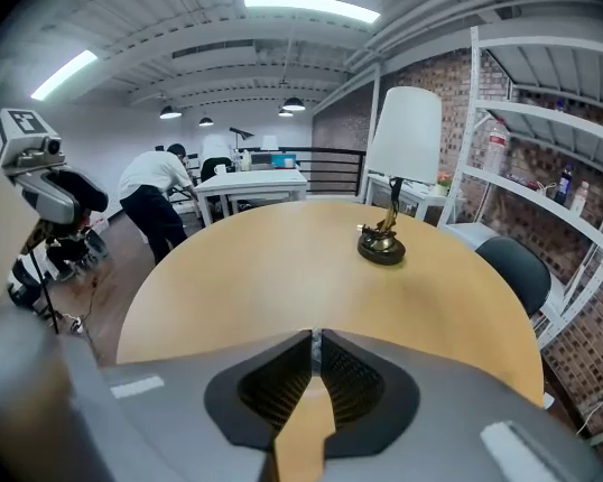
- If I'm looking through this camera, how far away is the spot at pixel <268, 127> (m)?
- That's 5.569 m.
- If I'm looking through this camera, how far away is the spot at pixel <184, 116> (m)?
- That's 4.845 m.
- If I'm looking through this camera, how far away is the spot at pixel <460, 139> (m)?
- That's 1.157 m.
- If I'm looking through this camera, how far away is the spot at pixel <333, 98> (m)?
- That's 3.999 m.
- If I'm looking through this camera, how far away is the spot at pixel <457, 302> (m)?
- That's 0.260 m.
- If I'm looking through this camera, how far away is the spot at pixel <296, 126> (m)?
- That's 5.644 m.
